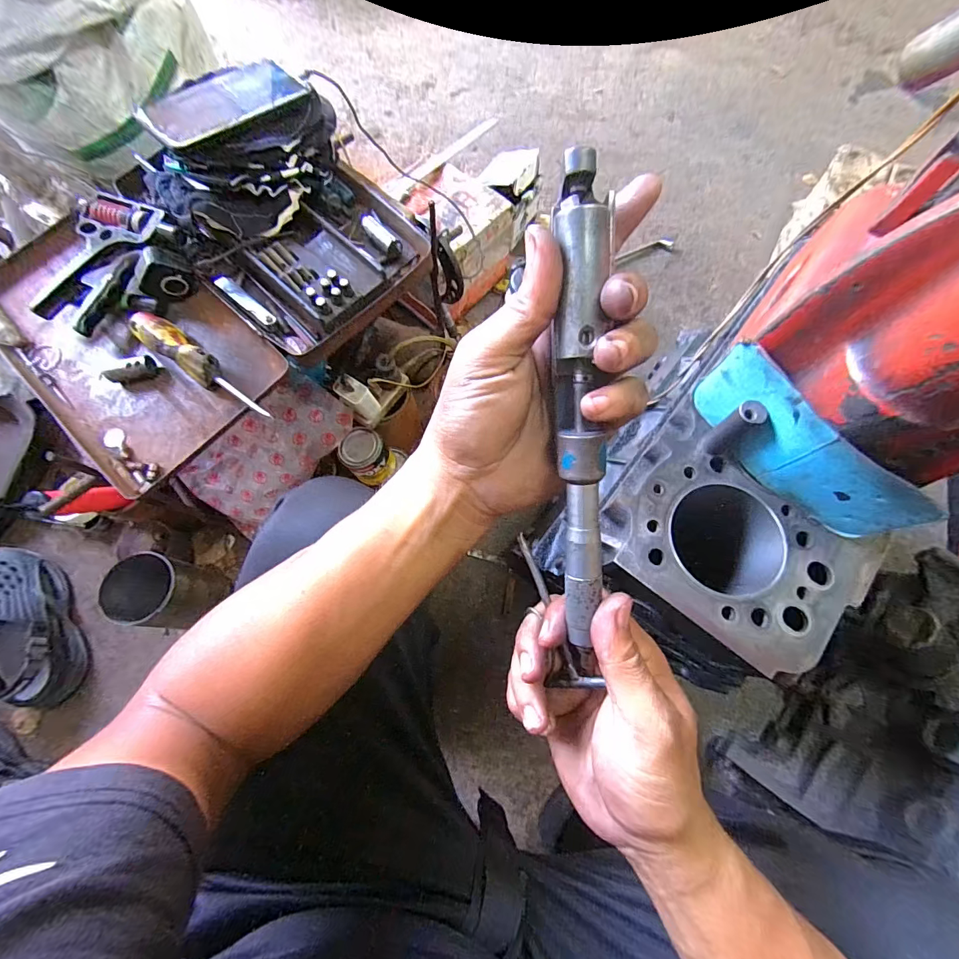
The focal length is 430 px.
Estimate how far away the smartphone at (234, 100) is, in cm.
45.5
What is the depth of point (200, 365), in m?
0.43
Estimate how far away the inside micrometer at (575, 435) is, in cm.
19.7
